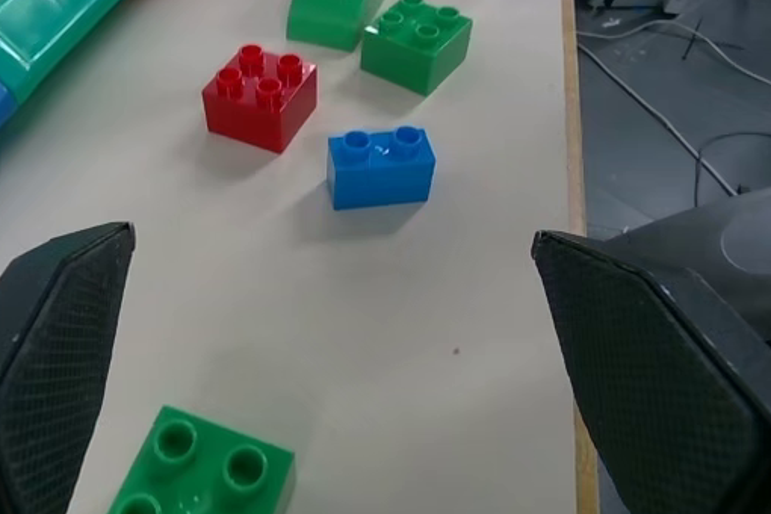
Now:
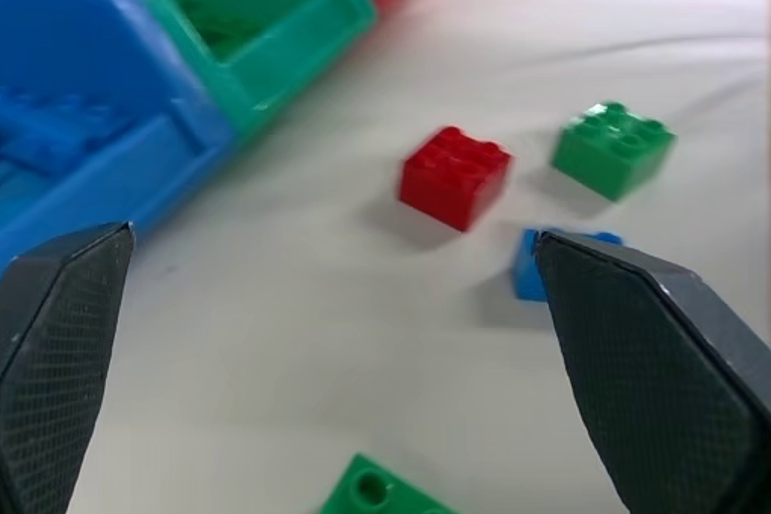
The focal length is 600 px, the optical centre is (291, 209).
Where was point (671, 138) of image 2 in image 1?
[467, 22]
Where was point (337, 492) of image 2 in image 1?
[142, 453]
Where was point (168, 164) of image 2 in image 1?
out of view
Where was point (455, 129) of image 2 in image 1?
[256, 47]
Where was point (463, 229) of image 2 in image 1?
[278, 150]
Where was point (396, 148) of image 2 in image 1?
[205, 79]
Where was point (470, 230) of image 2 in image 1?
[286, 150]
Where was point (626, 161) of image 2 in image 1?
[428, 52]
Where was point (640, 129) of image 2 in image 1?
[436, 18]
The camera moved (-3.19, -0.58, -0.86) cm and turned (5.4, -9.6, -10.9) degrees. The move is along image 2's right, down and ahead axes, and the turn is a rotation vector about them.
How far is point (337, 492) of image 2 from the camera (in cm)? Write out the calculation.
Same point in image 1: (142, 453)
Lens distortion: small
Without the rotation = (142, 453) rotated by (-5.4, 9.6, 10.9) degrees = (192, 488)
Disparity in x = 192 − 337 = -145 px
Pixels from centre = 192 − 291 = -99 px
Depth = (focal length × move right − pixels from centre × move ahead) / disparity = (600 × (-3.19) − (-99) × (-0.86)) / (-145) = (-1914 − 85.14) / (-145) = -1999.14 / (-145) = 13.8 cm
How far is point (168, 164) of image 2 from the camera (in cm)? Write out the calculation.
Same point in image 1: out of view, so can't triangulate
Estimated depth ≈ 20.0 cm
